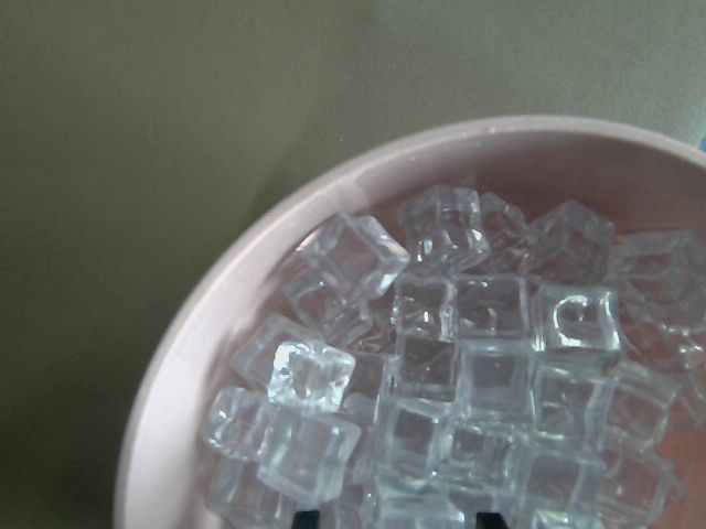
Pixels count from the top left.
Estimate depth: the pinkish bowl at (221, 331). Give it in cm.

The pinkish bowl at (221, 331) sits about 15.2 cm away.

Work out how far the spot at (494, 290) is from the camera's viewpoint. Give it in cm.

Somewhere near 16.4 cm.

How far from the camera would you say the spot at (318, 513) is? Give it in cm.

I'd say 15.0 cm.

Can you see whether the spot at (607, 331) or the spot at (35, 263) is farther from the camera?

Farther: the spot at (35, 263)

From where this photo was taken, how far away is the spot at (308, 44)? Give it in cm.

20.8 cm from the camera.

